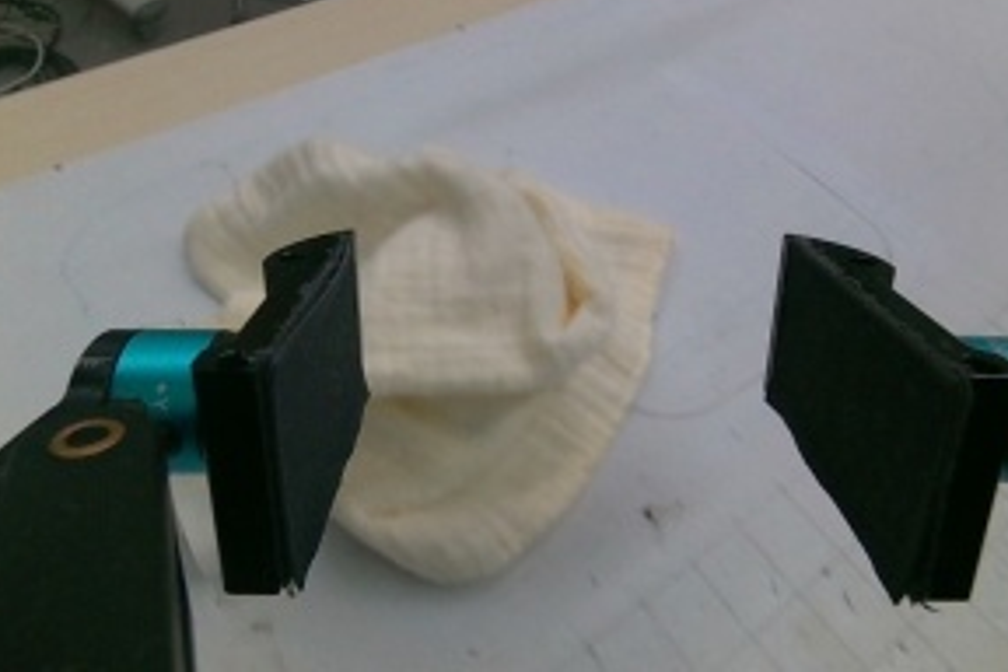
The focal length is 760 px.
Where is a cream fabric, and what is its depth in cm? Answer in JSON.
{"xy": [512, 278], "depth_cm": 22.2}
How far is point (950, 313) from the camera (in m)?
0.287
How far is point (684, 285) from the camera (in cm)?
28.9
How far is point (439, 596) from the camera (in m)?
0.210
